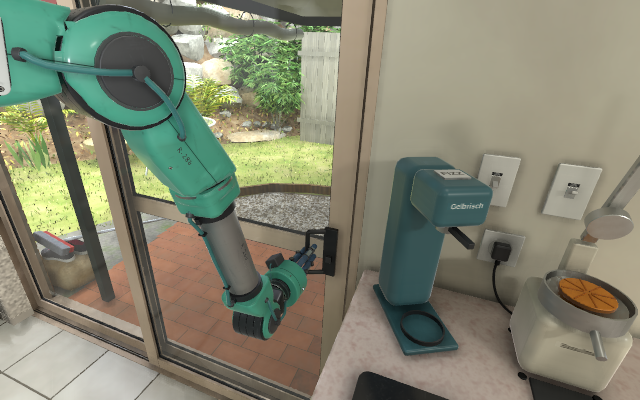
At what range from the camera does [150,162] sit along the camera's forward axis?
15.34 inches

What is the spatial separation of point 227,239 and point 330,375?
32.5 cm

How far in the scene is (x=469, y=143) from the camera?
68.8 cm

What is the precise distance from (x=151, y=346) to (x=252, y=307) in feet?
4.180

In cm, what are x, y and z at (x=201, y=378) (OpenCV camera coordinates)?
(-55.0, 82.8, 146.9)

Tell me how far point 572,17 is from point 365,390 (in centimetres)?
74.5

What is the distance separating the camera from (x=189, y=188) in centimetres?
41.2

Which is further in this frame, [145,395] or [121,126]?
[145,395]

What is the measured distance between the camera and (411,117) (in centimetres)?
71.1

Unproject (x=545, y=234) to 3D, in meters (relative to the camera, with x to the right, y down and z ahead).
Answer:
(0.500, 0.077, 0.703)

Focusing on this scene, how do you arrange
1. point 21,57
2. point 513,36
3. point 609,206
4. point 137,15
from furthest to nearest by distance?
point 513,36 → point 609,206 → point 137,15 → point 21,57

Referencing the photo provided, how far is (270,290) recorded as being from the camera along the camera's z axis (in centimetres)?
63.0

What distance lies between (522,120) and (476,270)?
1.214 feet

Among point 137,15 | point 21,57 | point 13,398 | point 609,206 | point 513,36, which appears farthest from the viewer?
point 13,398

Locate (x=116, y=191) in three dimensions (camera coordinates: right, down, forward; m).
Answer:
(-0.760, -0.032, 1.182)

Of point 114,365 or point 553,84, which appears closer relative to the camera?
point 553,84

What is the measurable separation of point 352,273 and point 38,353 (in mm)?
1789

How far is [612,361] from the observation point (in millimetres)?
534

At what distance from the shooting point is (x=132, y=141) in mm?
385

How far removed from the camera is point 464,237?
52.3 cm

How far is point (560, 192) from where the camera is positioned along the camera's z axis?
2.145ft

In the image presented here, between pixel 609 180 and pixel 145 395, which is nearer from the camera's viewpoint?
pixel 609 180

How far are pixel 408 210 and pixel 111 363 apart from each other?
1754mm
